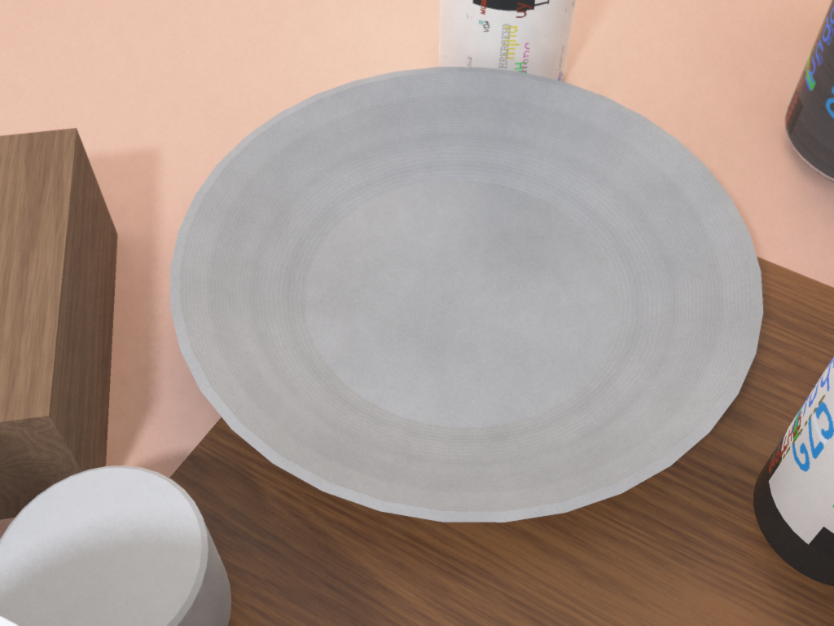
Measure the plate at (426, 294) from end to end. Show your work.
Actual span ≈ 18.2 cm
Edge pixels: (170, 294), (761, 294)
Apparent span = 761 - 170 = 591 px
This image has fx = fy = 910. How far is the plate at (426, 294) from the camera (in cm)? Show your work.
Distance from the camera = focal length × actual span / apparent span = 910 × 18.2 / 591 = 28.0 cm
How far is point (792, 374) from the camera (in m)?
0.29
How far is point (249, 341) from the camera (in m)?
0.28
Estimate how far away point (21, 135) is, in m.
0.29
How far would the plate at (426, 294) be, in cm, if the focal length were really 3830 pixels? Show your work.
Distance from the camera = focal length × actual span / apparent span = 3830 × 18.2 / 591 = 117.9 cm
